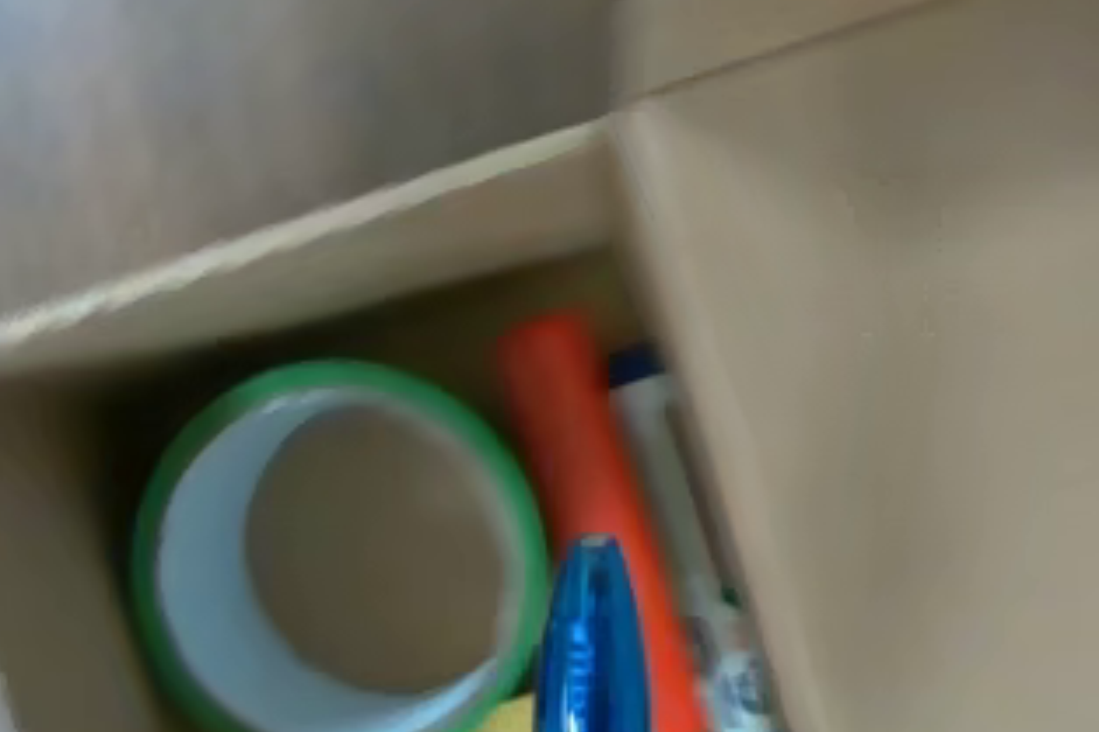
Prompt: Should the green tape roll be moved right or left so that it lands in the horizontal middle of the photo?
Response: right

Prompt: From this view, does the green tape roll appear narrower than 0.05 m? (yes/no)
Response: No.

